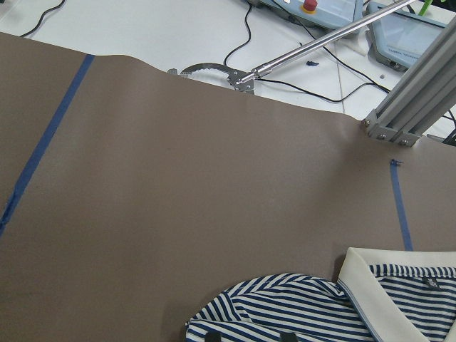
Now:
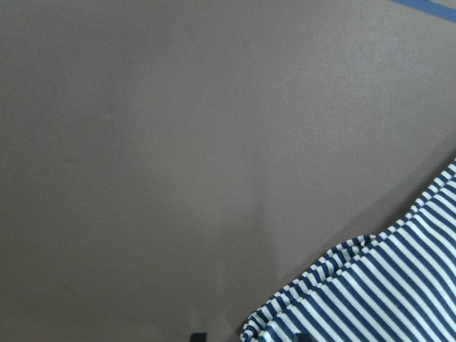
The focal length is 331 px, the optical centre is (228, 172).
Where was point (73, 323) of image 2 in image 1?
out of view
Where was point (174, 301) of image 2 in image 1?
out of view
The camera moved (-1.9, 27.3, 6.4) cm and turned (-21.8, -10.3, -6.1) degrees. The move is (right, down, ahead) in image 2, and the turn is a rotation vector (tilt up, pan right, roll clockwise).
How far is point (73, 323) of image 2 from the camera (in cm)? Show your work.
Same point in image 1: out of view, so can't triangulate
Depth by eye ≈ 16.7 cm
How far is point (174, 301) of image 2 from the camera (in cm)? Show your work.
Same point in image 1: out of view, so can't triangulate
Depth by eye ≈ 17.3 cm
